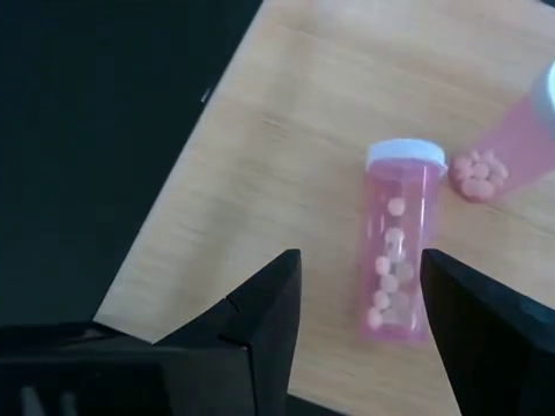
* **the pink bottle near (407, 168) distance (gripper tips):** 0.046 m
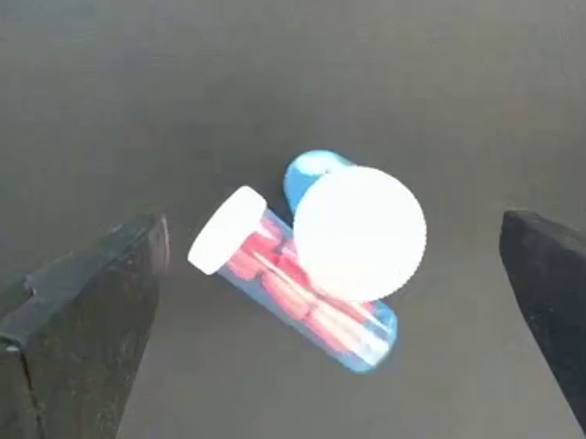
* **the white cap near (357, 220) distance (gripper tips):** 0.010 m
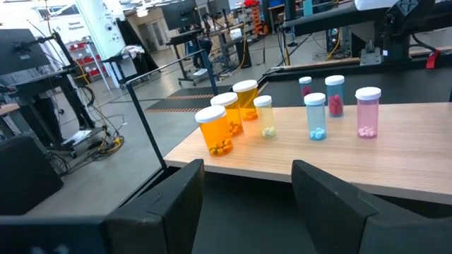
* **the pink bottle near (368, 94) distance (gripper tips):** 0.229 m
